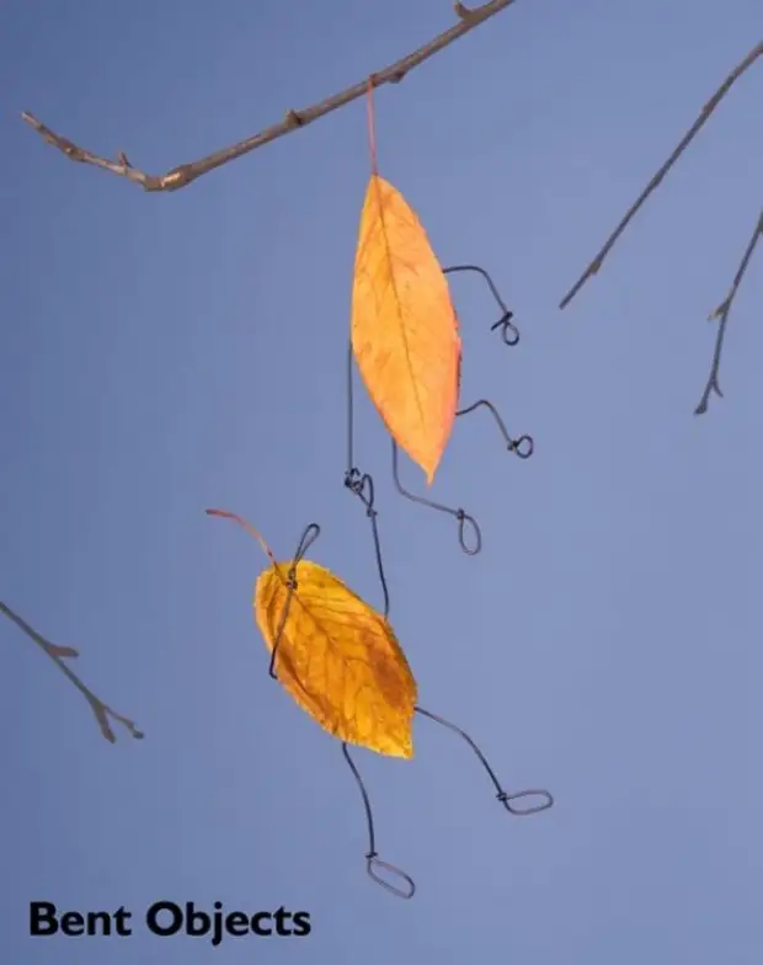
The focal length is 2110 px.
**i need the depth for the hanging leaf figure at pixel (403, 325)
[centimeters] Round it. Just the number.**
55

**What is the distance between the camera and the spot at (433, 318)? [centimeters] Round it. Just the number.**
55

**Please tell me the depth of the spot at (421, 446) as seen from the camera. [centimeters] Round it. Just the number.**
55

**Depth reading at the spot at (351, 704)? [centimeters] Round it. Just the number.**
60

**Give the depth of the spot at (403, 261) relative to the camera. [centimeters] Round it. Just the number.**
55

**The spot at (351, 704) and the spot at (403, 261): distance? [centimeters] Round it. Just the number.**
13

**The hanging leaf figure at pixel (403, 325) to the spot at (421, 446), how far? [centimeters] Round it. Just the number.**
3

